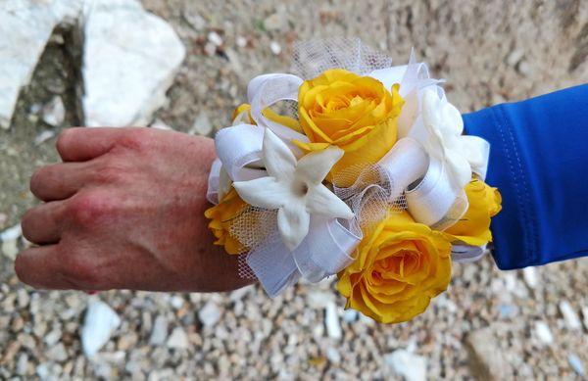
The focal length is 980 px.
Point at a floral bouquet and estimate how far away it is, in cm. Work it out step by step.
Pixel: (353, 180)
Edges: (226, 127), (488, 242)
Apparent span = sqrt((488 - 226)^2 + (242 - 127)^2) = 286 px
True span: about 13.5 cm
Depth = focal length * true span / apparent span = 980 * 13.5 / 286 = 46.3 cm
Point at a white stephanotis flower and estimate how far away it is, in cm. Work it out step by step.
Pixel: (294, 188)
Edges: (263, 144), (333, 217)
Apparent span = sqrt((333 - 263)^2 + (217 - 144)^2) = 101 px
True span: about 4.7 cm
Depth = focal length * true span / apparent span = 980 * 4.7 / 101 = 45.6 cm
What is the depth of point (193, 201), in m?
0.552
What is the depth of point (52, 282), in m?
0.559
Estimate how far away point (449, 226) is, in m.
0.472
